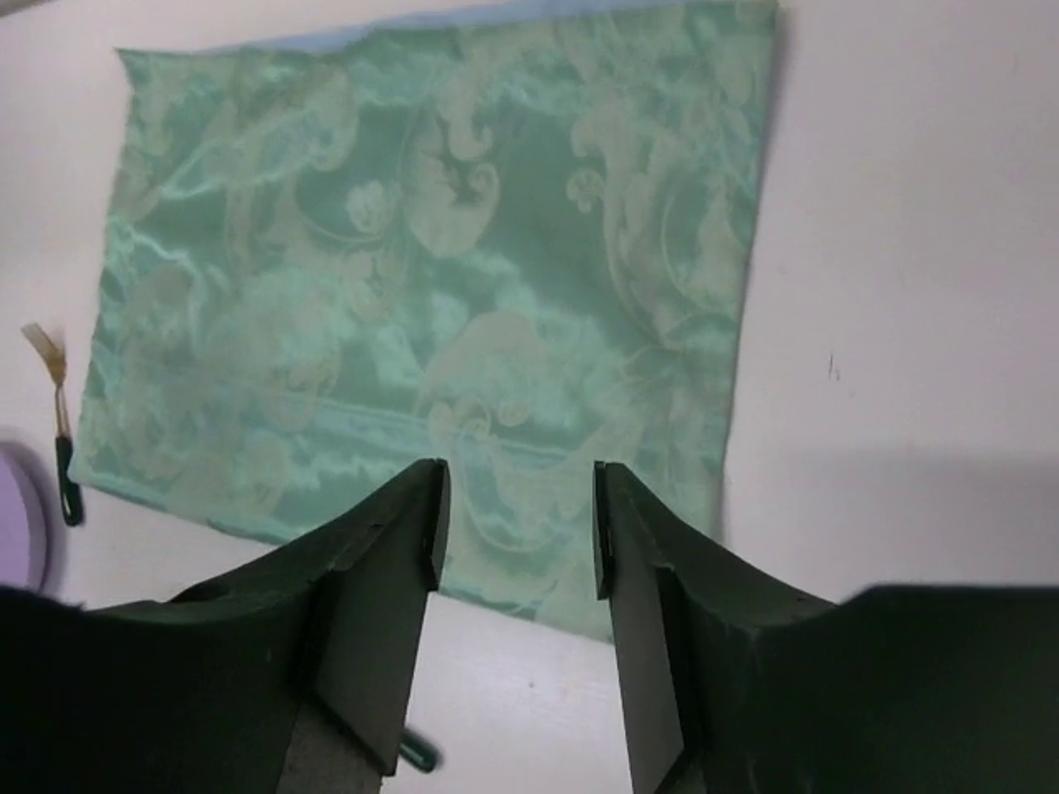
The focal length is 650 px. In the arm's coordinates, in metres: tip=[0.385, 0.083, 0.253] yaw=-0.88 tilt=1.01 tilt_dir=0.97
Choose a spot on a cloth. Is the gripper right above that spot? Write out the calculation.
Cloth: pixel (457, 243)
Where the gripper would land: (705, 456)
Gap right in the image: about -0.156 m
Gap up in the image: about 0.137 m
Image right, in the arm's axes = (cos(yaw), sin(yaw)) = (cos(-0.88), sin(-0.88)) = (0.637, -0.771)
Image up, in the arm's axes = (-sin(yaw), cos(yaw)) = (0.771, 0.637)
Move = gap right * image right + gap up * image up = -0.156 * (0.637, -0.771) + 0.137 * (0.771, 0.637) = (0.006, 0.208) m
Target = tip + move = (0.385, 0.083) + (0.006, 0.208) = (0.391, 0.291) m
Length of the move = sqrt(0.006^2 + 0.208^2) = 0.208 m
Lined up (within 0.02 m)? 0.208 >= 0.02, so no
